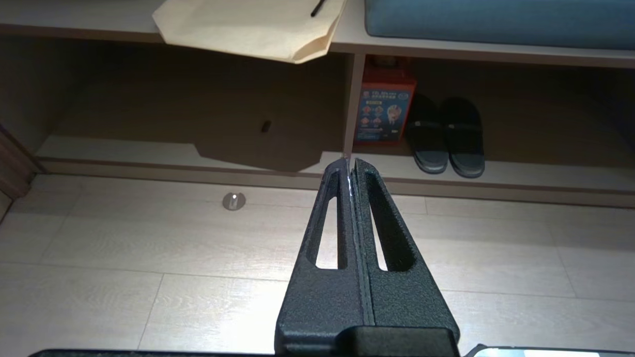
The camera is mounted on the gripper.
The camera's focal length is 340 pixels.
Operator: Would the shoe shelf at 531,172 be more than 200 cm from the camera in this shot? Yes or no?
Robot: no
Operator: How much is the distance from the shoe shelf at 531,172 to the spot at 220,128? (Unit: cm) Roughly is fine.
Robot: 82
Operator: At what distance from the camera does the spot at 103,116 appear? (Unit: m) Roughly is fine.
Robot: 0.93
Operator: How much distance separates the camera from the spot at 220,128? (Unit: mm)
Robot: 919
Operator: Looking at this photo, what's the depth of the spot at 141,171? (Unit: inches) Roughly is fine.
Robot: 34
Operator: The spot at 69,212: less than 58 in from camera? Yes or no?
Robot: yes
